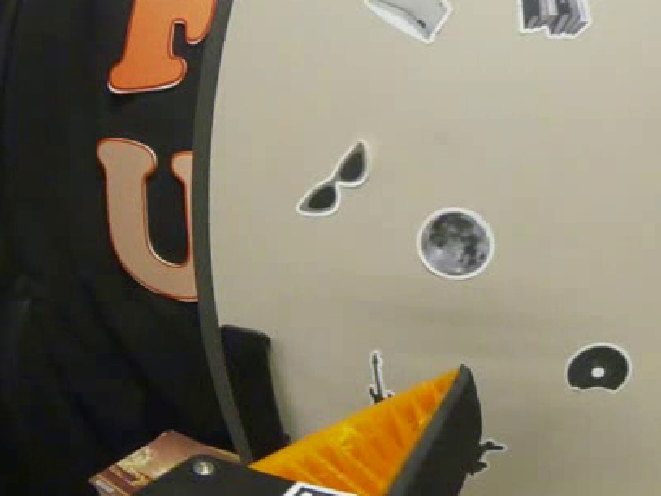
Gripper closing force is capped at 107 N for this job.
<question>Report the depth value at the point at x=246, y=75.</question>
<answer>29.1 cm</answer>
<question>what's the gap in depth from the spot at pixel x=492, y=195 to the point at x=492, y=454</question>
<answer>4.2 cm</answer>
<question>Which of the two, the point at x=575, y=93 or the point at x=322, y=134, is further from the camera?</question>
<answer>the point at x=322, y=134</answer>
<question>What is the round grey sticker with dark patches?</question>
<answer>It is a sticker of the moon.</answer>
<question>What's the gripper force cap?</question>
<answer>The gripper closing force is capped at 107 N.</answer>
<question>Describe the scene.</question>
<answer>A large pale board with a dark curved edge holds black-and-white cutout stickers, including sunglasses, a moon and a guitar. Behind it on the left is black fabric with big orange and tan letters. A black gripper with an orange, translucent-looking inner surface reaches in from the bottom.</answer>
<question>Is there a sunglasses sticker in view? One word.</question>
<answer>Yes</answer>
<question>Guess how far the point at x=588, y=493 is from the lens.</question>
<answer>29.6 cm</answer>
